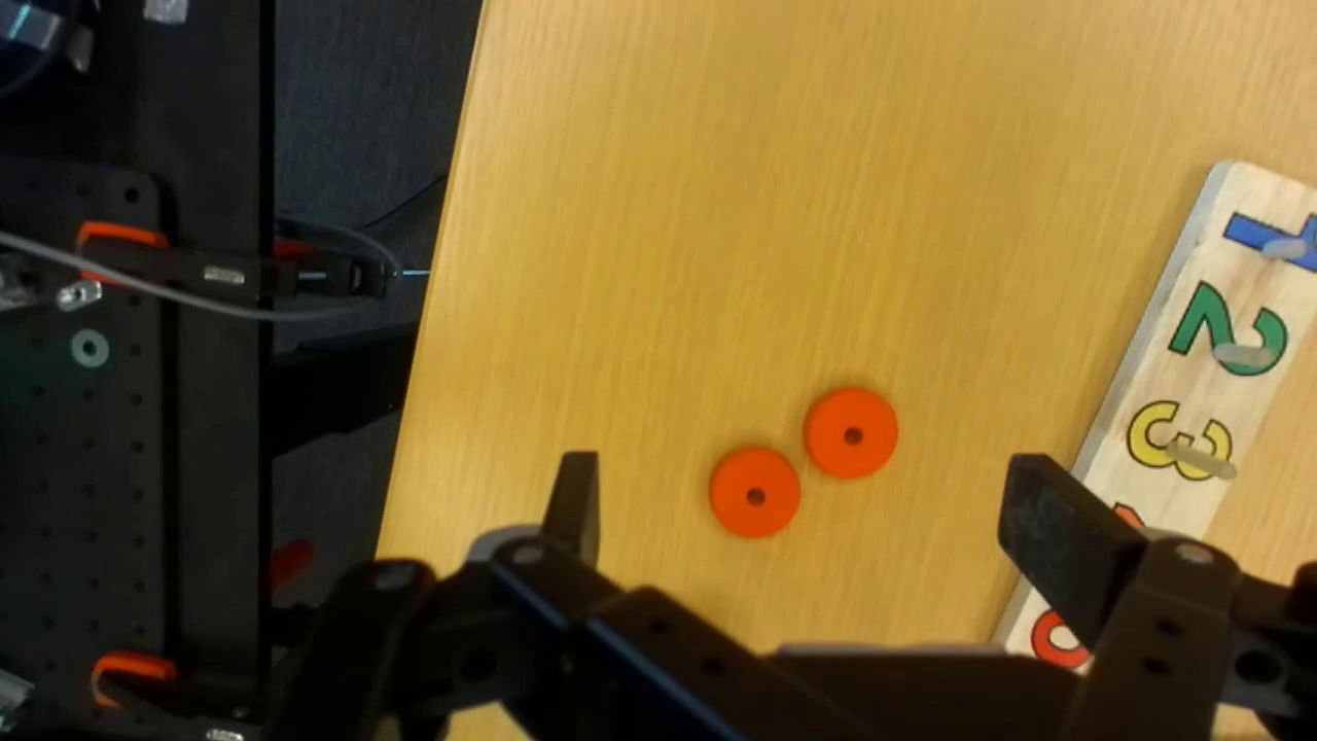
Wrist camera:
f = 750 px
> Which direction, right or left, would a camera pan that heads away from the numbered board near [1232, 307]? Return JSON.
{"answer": "left"}
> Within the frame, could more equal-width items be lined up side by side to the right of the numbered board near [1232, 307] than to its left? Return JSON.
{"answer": "no"}
